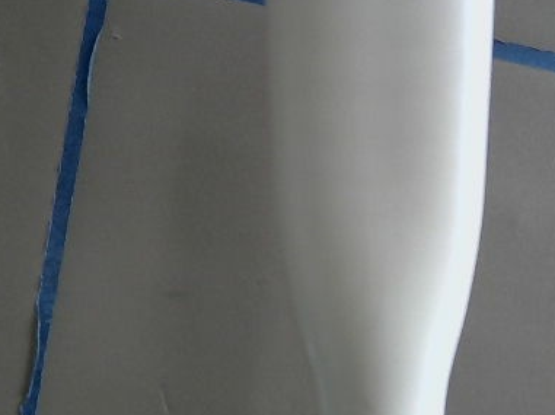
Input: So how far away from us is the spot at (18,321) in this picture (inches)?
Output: Somewhere near 15.8 inches.
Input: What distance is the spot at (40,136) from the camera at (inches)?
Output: I'd say 14.9 inches.
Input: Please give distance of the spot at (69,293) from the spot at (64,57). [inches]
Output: It's about 5.3 inches.
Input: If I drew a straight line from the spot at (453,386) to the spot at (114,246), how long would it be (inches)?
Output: Just about 8.7 inches.
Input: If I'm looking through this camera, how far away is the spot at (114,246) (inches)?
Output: 15.4 inches from the camera.
